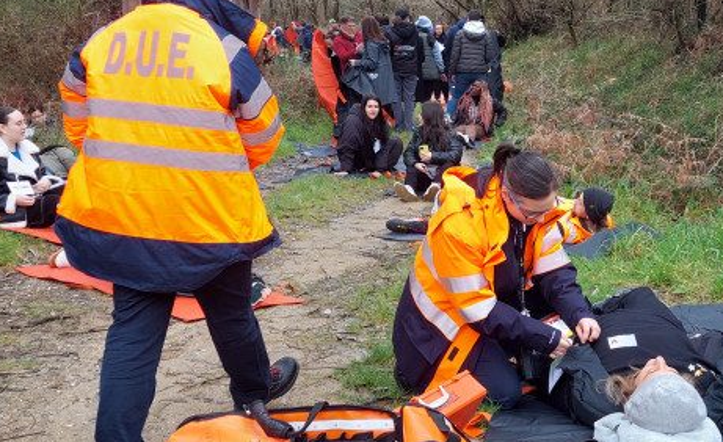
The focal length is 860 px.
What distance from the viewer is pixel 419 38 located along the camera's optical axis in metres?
12.2

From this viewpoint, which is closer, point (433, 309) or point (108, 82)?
point (108, 82)

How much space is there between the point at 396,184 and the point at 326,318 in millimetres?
4124

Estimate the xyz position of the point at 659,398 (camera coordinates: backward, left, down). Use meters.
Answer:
(-3.04, -1.08, 0.64)

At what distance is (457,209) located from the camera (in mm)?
3387

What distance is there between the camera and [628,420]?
313 cm

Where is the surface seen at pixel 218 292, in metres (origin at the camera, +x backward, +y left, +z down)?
(-3.03, 0.49, 0.25)

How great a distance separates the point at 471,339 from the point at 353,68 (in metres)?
8.17

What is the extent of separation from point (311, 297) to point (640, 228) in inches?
98.9

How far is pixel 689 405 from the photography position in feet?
9.93

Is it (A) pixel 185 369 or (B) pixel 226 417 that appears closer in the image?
(B) pixel 226 417

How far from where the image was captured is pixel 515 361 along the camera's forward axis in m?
3.80

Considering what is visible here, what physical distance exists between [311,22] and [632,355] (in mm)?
33411

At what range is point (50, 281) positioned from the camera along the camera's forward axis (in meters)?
5.68

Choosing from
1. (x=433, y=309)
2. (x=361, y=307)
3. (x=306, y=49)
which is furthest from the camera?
(x=306, y=49)

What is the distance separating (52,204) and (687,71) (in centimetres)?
884

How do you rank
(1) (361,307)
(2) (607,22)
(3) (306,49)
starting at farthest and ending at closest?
(3) (306,49)
(2) (607,22)
(1) (361,307)

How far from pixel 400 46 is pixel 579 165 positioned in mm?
4061

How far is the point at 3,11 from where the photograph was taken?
14429 mm

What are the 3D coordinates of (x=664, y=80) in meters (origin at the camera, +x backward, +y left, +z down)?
(-12.05, -4.33, -2.01)

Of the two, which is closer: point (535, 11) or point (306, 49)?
point (535, 11)

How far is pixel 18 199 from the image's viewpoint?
21.3 ft

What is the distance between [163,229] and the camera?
2.78 m
